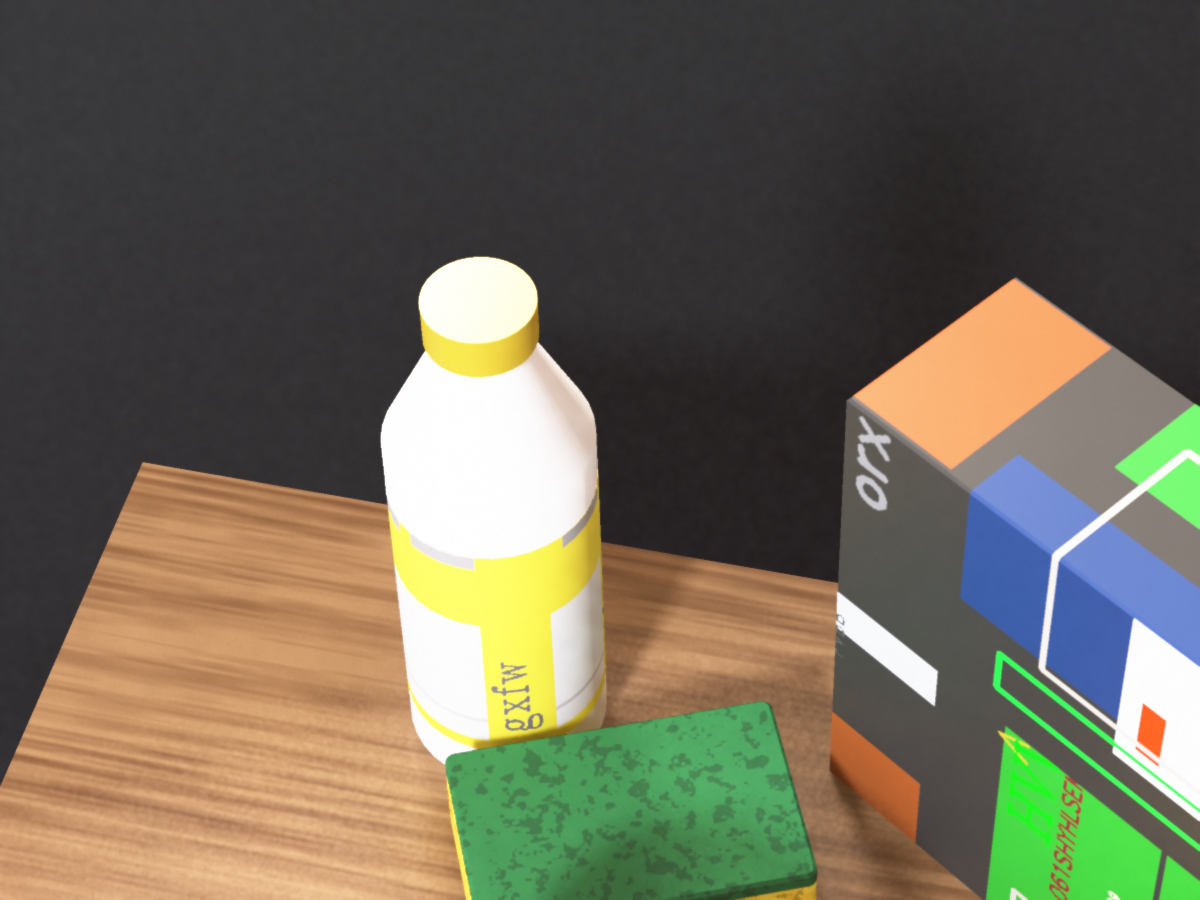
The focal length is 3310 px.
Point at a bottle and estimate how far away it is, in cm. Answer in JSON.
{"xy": [494, 522], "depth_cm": 86.2}
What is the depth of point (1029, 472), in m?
0.810
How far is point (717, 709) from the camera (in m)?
0.927
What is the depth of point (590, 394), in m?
1.330
